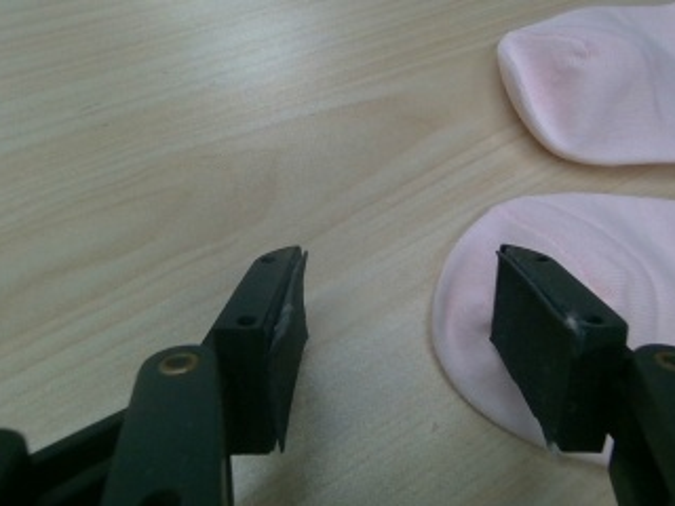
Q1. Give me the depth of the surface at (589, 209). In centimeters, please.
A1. 13.6 centimeters.

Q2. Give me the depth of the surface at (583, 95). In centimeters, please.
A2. 15.6 centimeters.

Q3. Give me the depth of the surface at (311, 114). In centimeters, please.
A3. 15.4 centimeters.

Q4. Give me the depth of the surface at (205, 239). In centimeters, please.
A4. 12.9 centimeters.

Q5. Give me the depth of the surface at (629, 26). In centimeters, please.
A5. 18.2 centimeters.

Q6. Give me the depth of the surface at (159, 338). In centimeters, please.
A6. 11.5 centimeters.

